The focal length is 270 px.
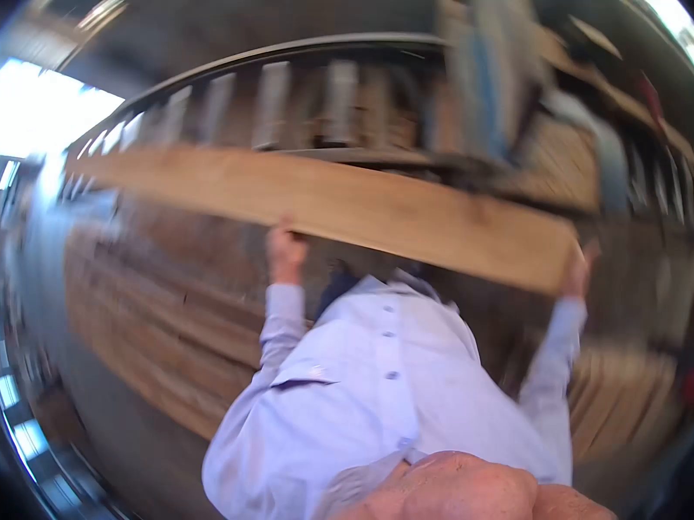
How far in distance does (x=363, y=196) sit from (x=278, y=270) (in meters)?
0.24

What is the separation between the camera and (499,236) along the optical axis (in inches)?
18.72

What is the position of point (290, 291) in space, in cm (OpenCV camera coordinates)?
(-11.8, 6.6, 54.6)

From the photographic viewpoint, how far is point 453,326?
393 mm

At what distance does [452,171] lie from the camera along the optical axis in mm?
589

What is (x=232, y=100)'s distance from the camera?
25.29 inches

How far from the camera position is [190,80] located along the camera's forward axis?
2.147ft

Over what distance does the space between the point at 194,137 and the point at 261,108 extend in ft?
0.80

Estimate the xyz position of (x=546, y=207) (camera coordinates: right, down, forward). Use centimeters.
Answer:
(51.2, -12.9, 53.3)

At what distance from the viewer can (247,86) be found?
63.4cm

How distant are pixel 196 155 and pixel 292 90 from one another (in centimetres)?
34.6

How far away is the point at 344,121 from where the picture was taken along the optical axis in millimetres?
615

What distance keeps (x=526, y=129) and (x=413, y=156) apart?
0.28 m

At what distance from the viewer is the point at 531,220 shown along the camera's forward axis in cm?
47.4

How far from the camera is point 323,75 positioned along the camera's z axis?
618 millimetres

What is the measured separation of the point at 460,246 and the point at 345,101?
471 millimetres

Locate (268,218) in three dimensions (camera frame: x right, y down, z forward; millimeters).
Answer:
(-177, -93, 583)
